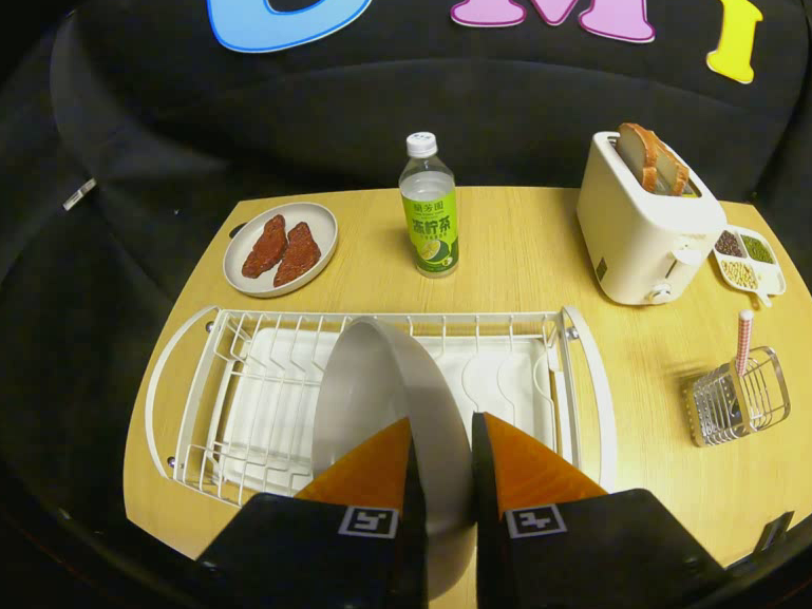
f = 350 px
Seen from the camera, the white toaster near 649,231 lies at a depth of 31.2 centimetres.
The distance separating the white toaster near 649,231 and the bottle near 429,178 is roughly 23.8 centimetres.
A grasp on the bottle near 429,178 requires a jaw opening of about 5.8 centimetres.
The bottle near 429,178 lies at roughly 34.7 centimetres from the camera.
